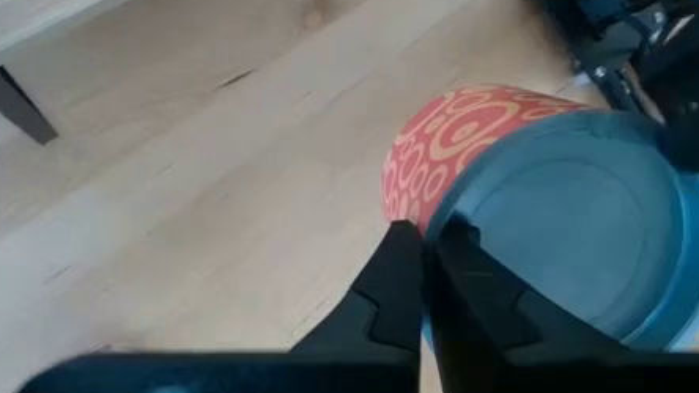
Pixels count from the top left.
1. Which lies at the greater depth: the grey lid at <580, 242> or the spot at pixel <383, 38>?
the spot at pixel <383, 38>
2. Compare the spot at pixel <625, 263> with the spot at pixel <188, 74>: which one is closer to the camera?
the spot at pixel <625, 263>
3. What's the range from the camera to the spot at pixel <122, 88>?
336 mm
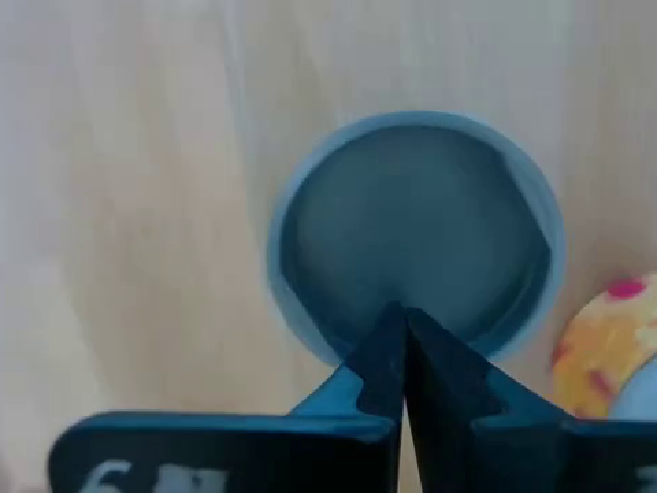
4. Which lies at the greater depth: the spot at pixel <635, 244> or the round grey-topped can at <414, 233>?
the spot at pixel <635, 244>
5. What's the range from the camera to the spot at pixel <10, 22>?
263 mm
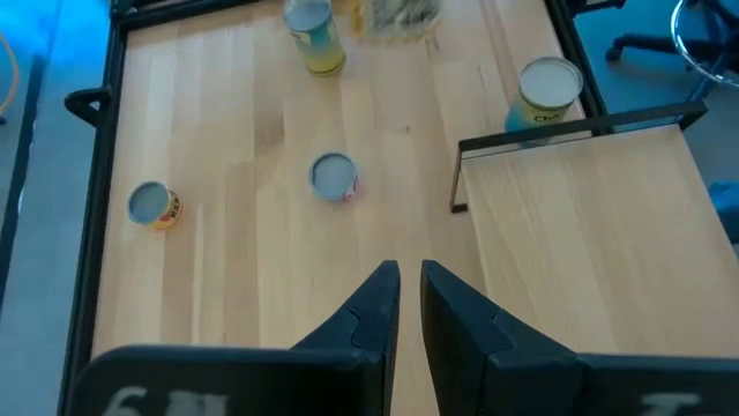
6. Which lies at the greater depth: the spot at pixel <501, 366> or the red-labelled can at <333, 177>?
the red-labelled can at <333, 177>
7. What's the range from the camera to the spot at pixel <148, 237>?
546 mm
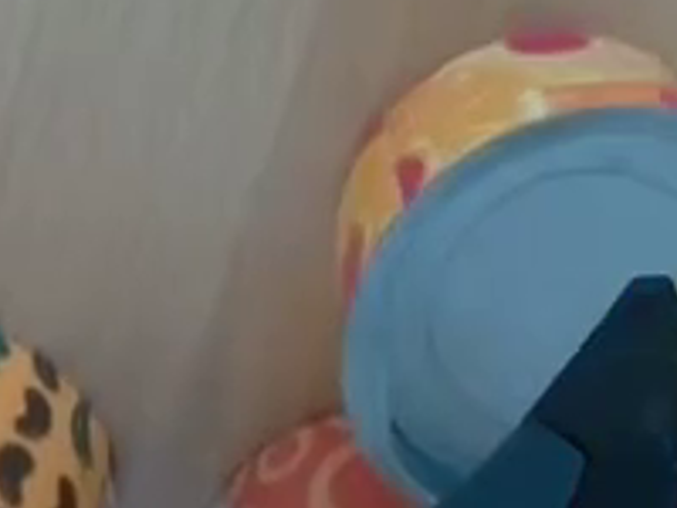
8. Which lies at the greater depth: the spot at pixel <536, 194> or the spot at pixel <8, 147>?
the spot at pixel <8, 147>
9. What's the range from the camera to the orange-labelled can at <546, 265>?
141 mm
